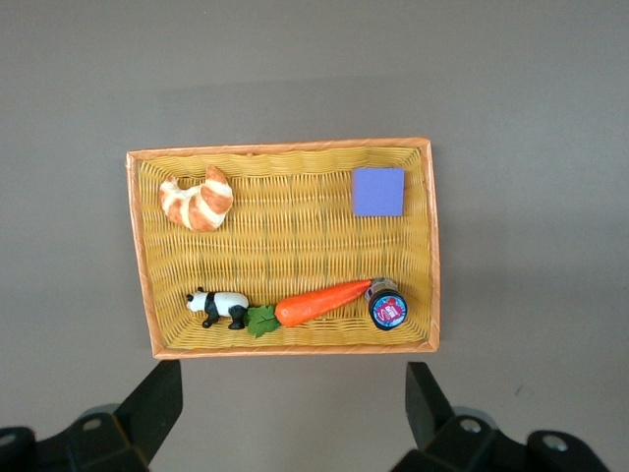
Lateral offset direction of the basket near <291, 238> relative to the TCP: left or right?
left
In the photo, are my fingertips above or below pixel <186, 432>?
above
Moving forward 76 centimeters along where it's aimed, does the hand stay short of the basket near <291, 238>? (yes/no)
no
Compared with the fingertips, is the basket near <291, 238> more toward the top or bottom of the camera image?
top
